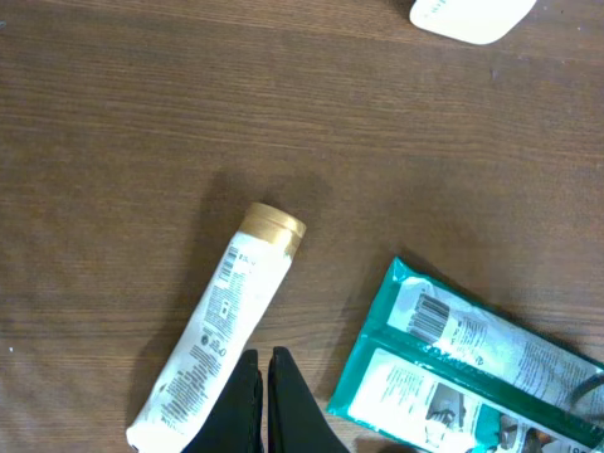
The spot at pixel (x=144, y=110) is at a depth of 32.4 cm.
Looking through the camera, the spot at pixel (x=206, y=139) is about 33.4 cm away.
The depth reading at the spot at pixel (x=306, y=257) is 34.8 cm.
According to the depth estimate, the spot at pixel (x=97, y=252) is 30.9 cm from the camera.
